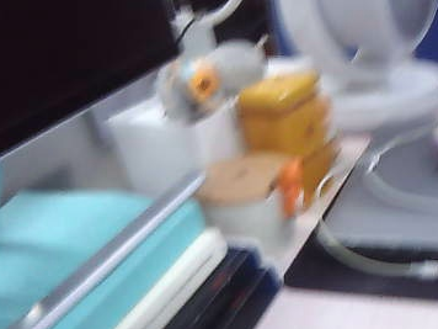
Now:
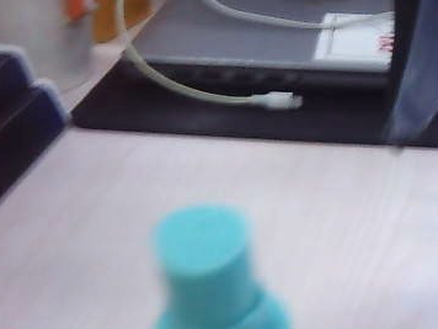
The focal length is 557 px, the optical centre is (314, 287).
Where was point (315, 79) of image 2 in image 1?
out of view
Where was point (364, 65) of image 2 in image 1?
out of view
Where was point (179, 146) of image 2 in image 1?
[357, 305]
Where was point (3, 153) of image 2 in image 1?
[245, 314]
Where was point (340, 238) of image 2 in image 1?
out of view
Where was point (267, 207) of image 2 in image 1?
out of view
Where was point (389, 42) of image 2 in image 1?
out of view
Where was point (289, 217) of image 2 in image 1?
out of view
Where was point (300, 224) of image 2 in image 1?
out of view
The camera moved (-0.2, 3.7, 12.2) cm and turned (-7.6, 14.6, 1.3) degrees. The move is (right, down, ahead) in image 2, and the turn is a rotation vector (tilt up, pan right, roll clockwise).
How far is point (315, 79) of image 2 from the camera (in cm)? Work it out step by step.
Same point in image 1: out of view, so can't triangulate
Estimated depth ≈ 34.9 cm
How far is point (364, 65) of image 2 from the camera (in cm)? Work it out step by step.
Same point in image 1: out of view, so can't triangulate
Estimated depth ≈ 34.5 cm
